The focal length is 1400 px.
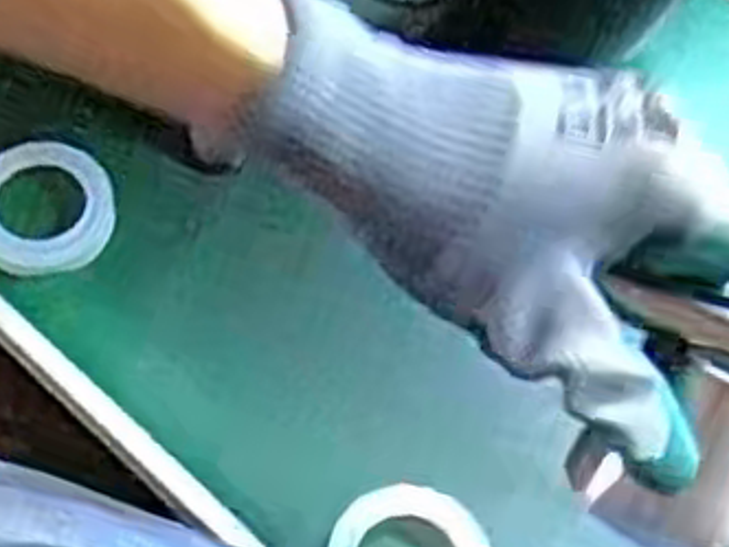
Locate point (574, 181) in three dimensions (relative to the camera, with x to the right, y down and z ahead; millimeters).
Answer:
(53, -24, 369)

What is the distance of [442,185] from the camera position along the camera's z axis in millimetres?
372

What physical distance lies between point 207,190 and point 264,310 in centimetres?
5.9

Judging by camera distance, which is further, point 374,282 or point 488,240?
point 374,282

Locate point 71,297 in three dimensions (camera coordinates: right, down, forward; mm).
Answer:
(-119, 10, 564)

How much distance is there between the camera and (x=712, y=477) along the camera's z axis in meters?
0.398

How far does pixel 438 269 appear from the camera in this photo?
0.379 m

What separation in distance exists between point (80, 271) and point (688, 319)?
0.267 metres

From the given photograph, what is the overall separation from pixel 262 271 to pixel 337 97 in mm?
213

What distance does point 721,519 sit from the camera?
398 millimetres

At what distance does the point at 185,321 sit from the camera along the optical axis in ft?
1.849

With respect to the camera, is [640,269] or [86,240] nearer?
[640,269]

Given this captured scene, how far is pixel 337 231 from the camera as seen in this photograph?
574mm

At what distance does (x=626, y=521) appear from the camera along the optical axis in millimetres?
404

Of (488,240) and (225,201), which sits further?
(225,201)

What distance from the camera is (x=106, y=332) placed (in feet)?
1.833

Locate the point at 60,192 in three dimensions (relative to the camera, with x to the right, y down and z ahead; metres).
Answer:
(-0.123, -0.033, 0.561)

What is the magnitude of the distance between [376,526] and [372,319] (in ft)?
0.302

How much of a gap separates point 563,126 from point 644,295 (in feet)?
0.190

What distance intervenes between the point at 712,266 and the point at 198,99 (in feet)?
0.476

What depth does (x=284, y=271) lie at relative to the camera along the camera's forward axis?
573mm
